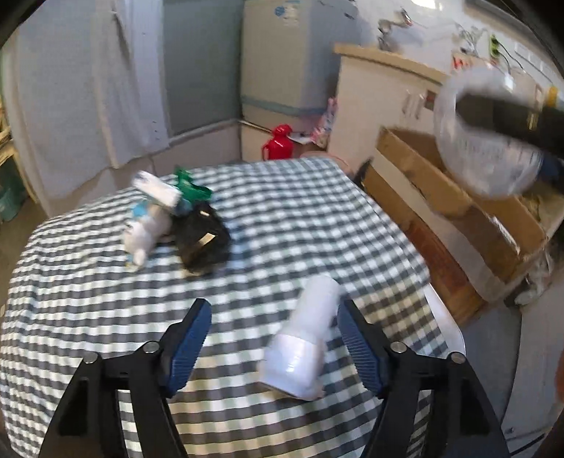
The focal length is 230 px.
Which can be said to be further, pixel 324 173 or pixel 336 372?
pixel 324 173

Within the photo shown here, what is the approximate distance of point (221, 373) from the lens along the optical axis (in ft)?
0.474

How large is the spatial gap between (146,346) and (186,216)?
0.161 metres

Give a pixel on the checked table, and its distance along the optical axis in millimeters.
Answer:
(282,214), 274 millimeters

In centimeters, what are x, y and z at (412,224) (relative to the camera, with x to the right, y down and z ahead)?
(17.2, -0.8, 26.2)

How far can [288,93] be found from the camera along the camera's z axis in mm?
924

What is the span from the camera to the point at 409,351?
0.067m

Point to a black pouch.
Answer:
(202, 235)

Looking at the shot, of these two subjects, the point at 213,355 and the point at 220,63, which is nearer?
the point at 213,355

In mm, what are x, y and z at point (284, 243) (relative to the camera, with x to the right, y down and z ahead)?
(3, 16, 241)

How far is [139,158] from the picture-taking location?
0.902 meters

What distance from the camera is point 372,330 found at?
0.269 ft

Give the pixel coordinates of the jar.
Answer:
(487, 141)

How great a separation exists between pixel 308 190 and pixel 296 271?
13.8 centimetres

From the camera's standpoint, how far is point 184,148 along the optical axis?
1.106 metres

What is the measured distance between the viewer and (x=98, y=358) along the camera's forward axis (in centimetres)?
5.1

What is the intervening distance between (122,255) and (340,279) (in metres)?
0.245

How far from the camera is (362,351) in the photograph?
3.03 inches

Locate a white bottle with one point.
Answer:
(304, 341)

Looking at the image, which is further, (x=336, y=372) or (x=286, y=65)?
(x=286, y=65)

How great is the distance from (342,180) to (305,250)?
6.10 inches

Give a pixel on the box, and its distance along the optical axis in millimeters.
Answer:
[447, 199], 195 millimeters
